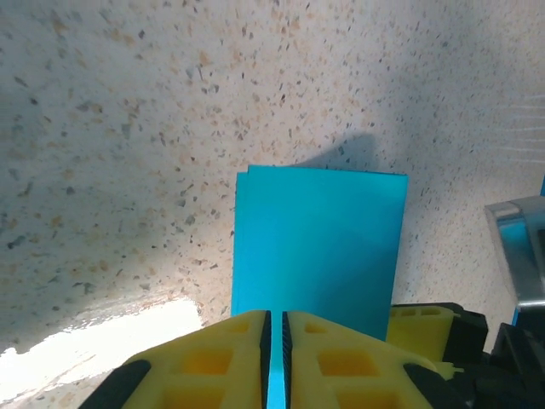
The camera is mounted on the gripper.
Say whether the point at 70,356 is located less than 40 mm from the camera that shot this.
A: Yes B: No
B
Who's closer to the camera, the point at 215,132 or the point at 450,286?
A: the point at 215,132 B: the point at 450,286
A
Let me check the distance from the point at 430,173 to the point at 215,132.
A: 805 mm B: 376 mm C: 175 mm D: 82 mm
C
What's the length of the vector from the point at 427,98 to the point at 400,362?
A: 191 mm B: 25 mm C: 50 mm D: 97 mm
A
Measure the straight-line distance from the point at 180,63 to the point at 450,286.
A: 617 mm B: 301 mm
B
